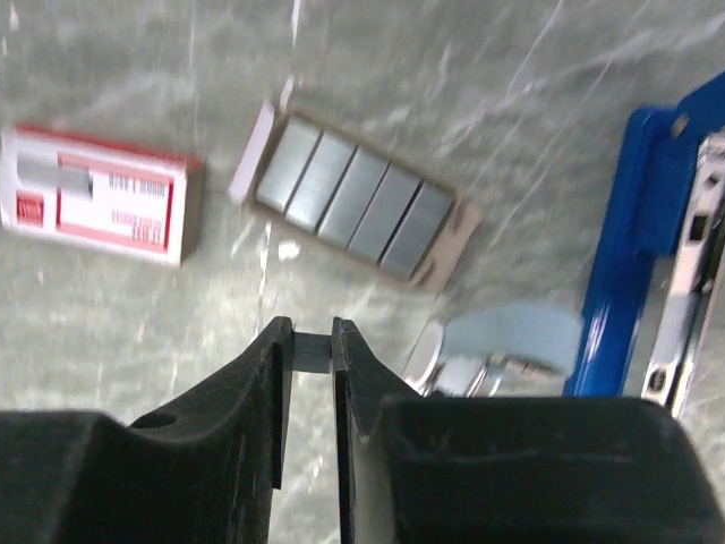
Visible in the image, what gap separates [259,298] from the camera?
7.89 inches

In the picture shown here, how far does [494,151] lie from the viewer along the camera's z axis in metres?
0.183

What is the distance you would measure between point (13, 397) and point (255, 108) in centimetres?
17.4

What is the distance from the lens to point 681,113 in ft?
0.524

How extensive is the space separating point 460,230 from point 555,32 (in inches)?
2.92

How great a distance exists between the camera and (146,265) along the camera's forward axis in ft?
0.642

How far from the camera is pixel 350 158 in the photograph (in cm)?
17.7

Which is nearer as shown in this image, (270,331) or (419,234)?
(270,331)

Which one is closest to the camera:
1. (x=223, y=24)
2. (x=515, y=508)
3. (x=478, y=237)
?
(x=515, y=508)

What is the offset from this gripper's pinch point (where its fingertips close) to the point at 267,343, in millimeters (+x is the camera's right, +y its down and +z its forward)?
(-8, 0, -30)

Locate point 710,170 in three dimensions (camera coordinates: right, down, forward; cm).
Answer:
(10.6, -3.1, 15.6)

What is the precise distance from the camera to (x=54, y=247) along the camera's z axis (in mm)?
193

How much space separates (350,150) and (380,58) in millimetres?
33

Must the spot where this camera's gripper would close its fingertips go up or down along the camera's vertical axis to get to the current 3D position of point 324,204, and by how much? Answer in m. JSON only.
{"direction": "up", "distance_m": 0.043}

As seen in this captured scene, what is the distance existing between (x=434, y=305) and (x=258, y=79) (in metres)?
0.109

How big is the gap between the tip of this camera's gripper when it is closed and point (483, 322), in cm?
5.1

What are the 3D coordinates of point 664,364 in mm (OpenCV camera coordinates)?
(106, 32, 178)

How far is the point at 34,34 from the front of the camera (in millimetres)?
169

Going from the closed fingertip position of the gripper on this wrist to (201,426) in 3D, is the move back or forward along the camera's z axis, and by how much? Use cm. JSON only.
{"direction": "back", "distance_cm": 8.0}

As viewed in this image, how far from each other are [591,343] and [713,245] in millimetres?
54

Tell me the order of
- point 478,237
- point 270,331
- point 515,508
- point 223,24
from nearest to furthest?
point 515,508
point 270,331
point 223,24
point 478,237

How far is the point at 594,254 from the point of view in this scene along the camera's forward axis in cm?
19.5

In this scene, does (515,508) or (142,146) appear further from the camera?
(142,146)

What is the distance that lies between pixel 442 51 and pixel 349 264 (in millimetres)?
84

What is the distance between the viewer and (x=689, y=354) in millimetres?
176

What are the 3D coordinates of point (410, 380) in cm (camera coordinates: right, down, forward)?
(1.9, 4.4, 20.2)
